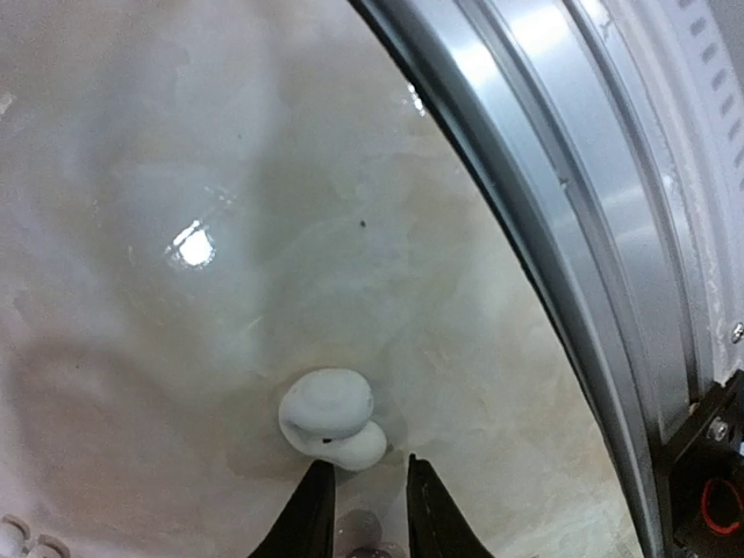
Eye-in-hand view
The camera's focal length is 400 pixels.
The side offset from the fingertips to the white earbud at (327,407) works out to 10 millimeters left.
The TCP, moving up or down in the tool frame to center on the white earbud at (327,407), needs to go 23 millimeters up.
